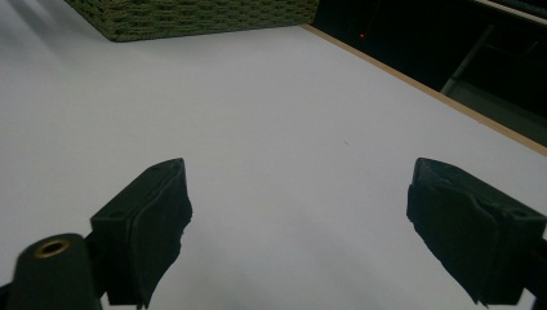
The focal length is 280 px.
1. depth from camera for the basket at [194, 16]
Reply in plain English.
Close to 14.0 in.
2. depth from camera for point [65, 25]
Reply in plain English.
Close to 12.1 in.
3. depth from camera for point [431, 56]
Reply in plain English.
Close to 58.9 in.
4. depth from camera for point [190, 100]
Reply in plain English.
Close to 10.2 in.
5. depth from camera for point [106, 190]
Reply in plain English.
Close to 6.6 in.
